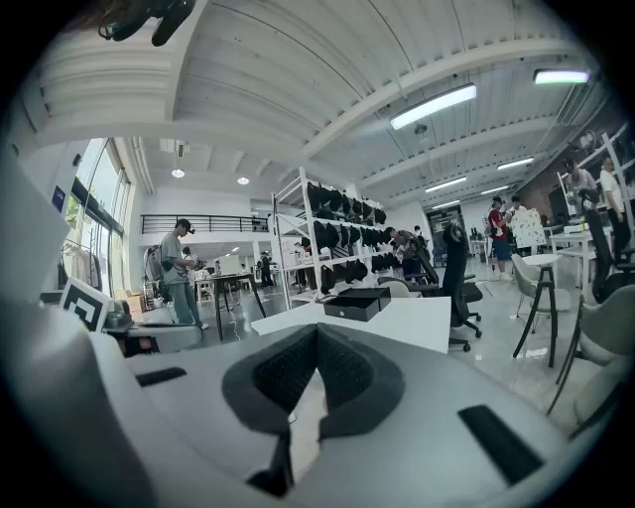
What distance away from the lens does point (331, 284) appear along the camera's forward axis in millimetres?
1281

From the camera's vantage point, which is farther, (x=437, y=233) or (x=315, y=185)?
(x=437, y=233)

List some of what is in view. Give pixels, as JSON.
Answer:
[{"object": "person", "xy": [183, 274]}]

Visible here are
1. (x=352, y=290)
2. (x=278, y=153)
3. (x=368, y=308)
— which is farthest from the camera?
(x=278, y=153)

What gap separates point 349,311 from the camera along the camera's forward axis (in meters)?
0.585

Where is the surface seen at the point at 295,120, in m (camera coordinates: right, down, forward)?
(-0.295, -1.750, 1.600)

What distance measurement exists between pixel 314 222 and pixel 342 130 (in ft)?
4.639

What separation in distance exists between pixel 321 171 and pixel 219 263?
2.175 metres

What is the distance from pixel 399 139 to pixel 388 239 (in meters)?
1.787

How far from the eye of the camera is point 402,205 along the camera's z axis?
4354mm

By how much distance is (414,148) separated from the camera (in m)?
2.241

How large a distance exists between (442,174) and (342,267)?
4.001m

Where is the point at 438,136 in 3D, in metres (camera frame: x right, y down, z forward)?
(2.158, -2.068, 1.824)

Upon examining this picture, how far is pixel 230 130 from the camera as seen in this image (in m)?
1.356

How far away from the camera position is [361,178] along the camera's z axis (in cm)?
331.4

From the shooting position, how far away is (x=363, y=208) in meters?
2.079

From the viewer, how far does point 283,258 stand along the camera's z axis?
67.78 inches

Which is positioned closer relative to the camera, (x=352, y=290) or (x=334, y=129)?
(x=352, y=290)
